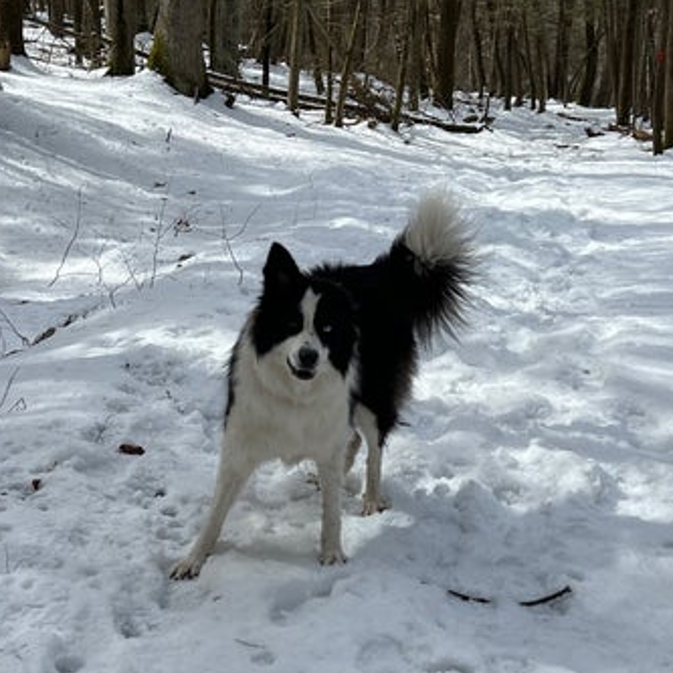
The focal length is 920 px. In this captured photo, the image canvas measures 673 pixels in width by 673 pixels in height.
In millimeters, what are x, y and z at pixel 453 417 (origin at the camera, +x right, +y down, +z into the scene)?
(712, 496, 5555)

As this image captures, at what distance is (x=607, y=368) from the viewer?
6110 millimetres

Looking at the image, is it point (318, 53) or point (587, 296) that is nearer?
point (587, 296)

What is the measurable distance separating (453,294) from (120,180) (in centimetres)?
899

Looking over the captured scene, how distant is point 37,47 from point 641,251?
19281 millimetres

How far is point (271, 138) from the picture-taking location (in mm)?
16952

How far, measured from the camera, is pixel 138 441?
4.92 m

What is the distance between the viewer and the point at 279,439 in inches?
153

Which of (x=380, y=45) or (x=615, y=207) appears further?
(x=380, y=45)

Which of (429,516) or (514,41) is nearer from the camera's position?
(429,516)

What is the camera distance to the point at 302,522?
14.1 ft

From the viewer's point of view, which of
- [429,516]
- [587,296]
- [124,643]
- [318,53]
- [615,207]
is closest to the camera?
[124,643]

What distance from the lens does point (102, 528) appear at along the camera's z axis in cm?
401

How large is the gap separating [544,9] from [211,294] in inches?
1338

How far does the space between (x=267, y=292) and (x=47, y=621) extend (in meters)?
1.55

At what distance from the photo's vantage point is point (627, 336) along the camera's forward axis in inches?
263

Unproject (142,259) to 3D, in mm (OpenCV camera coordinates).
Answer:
(-2079, -805, 10032)

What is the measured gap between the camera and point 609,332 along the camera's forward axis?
687cm

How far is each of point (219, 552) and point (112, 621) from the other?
67 cm

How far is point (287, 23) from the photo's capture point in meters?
26.6

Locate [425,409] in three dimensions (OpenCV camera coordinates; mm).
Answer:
(557, 461, 5738)

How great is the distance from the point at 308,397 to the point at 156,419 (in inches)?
65.6

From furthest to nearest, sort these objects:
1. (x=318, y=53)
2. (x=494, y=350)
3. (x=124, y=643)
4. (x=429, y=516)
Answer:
1. (x=318, y=53)
2. (x=494, y=350)
3. (x=429, y=516)
4. (x=124, y=643)
